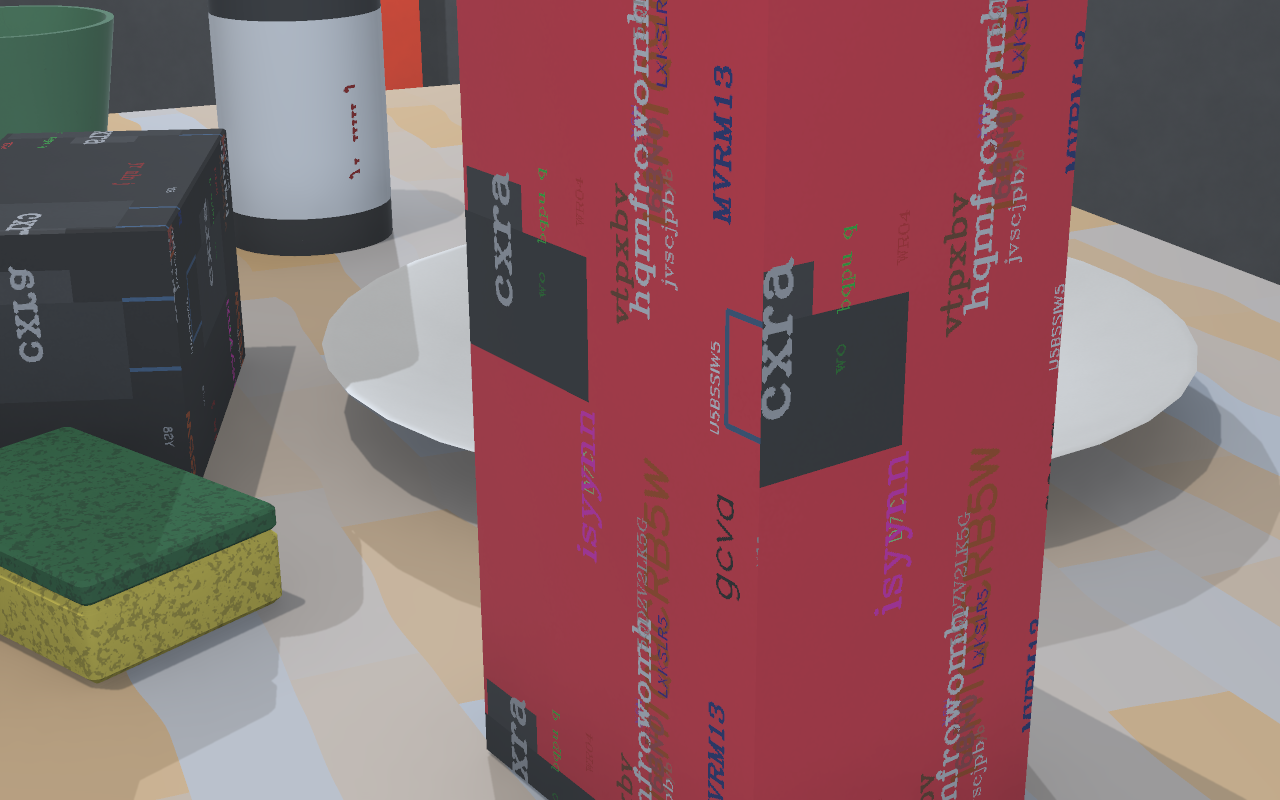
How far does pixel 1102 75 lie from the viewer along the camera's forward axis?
3.126 metres

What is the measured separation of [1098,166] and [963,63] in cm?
301.4

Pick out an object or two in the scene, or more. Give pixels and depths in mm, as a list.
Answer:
- sponge (123, 553): 411 mm

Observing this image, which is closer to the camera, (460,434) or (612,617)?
(612,617)

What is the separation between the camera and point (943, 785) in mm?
331

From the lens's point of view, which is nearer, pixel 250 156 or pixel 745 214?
pixel 745 214

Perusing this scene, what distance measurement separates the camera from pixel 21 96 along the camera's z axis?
73.7 centimetres

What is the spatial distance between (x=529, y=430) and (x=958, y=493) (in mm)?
79

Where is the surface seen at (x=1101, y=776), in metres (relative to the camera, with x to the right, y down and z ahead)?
(0.093, 0.076, 0.370)

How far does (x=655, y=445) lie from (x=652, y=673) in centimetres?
4.3

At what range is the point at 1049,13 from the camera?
0.290m

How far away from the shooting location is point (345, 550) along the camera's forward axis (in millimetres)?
472

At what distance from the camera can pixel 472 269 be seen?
0.341 m

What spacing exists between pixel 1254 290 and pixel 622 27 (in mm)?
455

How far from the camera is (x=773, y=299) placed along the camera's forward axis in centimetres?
27.3

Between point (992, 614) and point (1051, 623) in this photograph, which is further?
point (1051, 623)

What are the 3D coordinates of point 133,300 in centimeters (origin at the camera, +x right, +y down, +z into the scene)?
(-13.2, -2.6, 47.8)

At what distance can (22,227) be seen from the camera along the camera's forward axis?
47.3 centimetres
